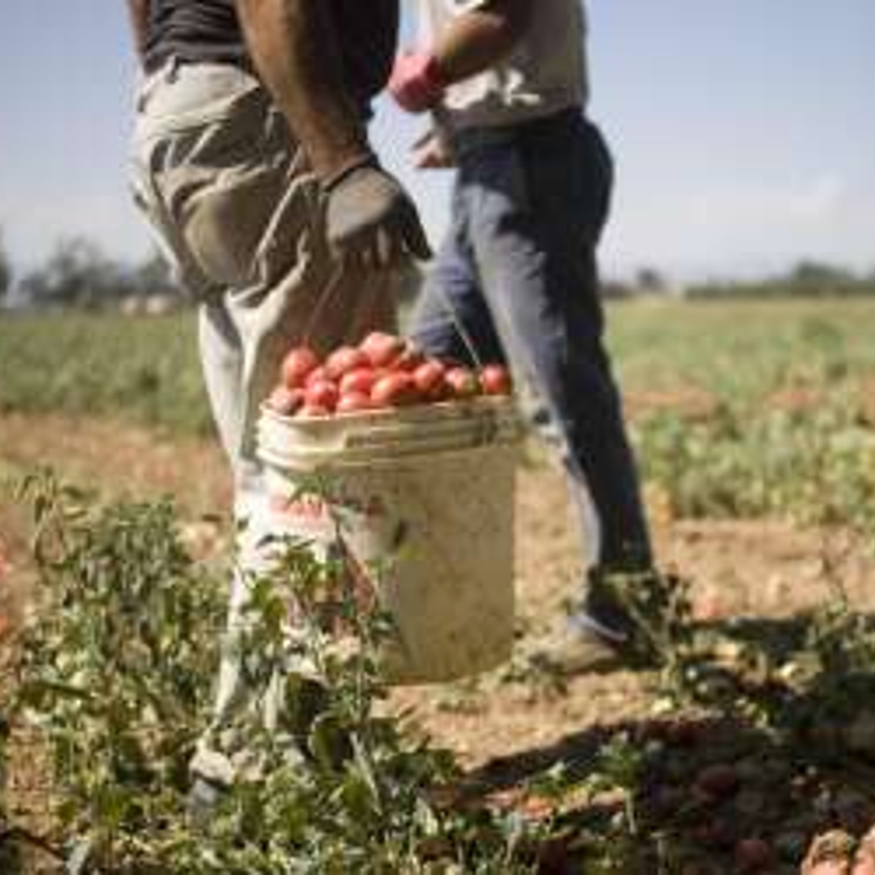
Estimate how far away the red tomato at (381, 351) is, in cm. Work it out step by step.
Opposite edges: (357, 346), (405, 346)
Actual span ≈ 8.4 cm
Span in the image = 405 - 357 = 48 px
Focal length ≈ 1290 px
Depth = focal length * actual span / span in the image = 1290 * 8.4 / 48 = 225.8 cm
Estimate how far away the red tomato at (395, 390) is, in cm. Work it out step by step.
Opposite edges: (370, 390), (416, 390)
Actual span ≈ 7.8 cm
Span in the image = 416 - 370 = 46 px
Depth = focal length * actual span / span in the image = 1290 * 7.8 / 46 = 218.7 cm
